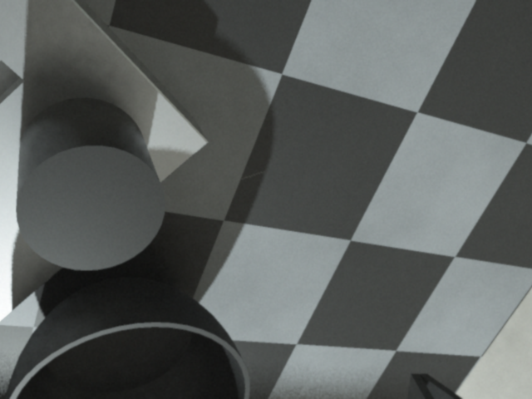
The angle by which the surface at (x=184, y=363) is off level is 58°.
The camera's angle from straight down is 37°.
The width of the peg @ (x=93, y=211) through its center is 0.04 m.
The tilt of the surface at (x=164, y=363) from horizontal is 0°.
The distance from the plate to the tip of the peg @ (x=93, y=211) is 0.03 m.
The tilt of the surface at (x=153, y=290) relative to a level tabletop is 72°.
